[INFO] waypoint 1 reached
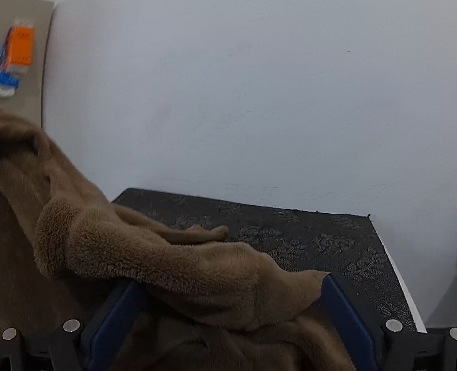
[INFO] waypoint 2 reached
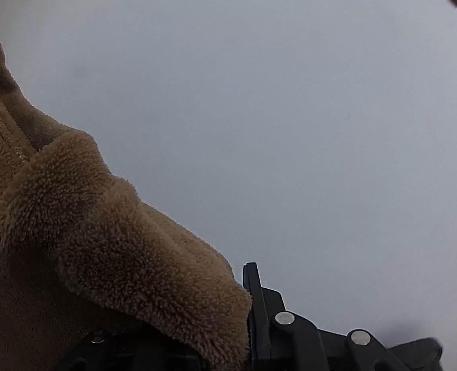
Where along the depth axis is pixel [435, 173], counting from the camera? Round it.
About 20 inches.
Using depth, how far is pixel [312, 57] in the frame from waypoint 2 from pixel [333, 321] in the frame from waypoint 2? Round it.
Looks like 26 inches.
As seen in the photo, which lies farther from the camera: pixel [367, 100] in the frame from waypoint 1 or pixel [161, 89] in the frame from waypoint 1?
It's pixel [161, 89] in the frame from waypoint 1.
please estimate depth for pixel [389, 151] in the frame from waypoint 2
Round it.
19 inches.
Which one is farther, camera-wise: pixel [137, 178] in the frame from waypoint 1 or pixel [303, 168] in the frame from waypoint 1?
Looks like pixel [137, 178] in the frame from waypoint 1.
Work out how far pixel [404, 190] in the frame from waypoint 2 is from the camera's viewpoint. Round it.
Pixel [404, 190] in the frame from waypoint 2 sits about 20 inches away.
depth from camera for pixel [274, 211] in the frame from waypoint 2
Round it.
I'd estimate 20 inches.
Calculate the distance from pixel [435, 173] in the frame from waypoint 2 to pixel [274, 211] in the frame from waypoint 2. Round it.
Approximately 19 inches.
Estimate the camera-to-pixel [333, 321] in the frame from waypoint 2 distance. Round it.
About 22 inches.
